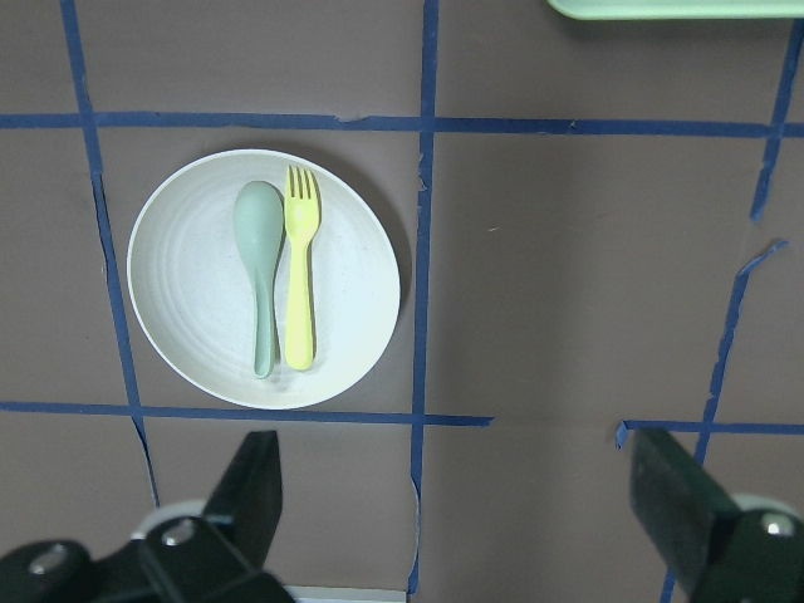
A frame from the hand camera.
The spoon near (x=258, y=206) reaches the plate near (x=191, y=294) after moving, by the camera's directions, 6.0 cm to the left, 6.1 cm down and 3.7 cm forward.
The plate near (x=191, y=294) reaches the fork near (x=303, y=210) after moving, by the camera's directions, 9.1 cm to the right, 5.9 cm up and 3.5 cm back.
